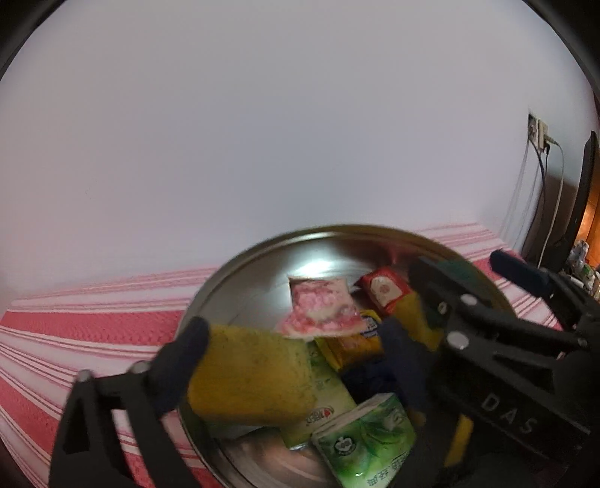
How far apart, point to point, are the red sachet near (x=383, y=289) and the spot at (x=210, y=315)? 16.0 centimetres
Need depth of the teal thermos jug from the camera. Not visible
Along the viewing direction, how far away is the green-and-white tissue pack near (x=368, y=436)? 8.8 centimetres
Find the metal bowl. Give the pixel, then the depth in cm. (x=263, y=255), 22.1 centimetres
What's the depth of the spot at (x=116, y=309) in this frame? 23.6 centimetres
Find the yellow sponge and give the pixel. (x=251, y=375)
